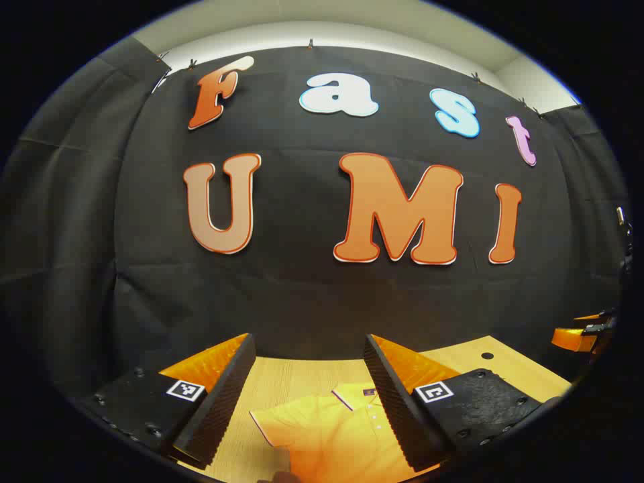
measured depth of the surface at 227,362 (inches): 3.8
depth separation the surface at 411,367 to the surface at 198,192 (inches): 18.7
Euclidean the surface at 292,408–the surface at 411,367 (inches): 20.1
